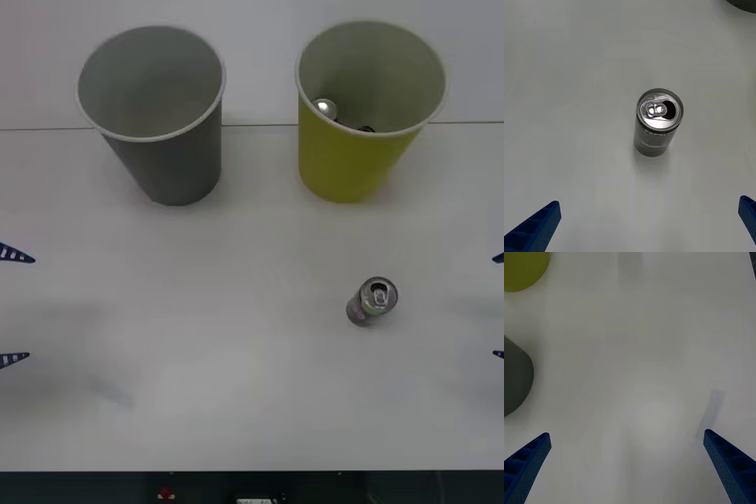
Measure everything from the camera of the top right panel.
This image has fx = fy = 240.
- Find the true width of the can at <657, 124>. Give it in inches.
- about 1.9 in
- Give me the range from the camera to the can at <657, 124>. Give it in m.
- about 0.255 m
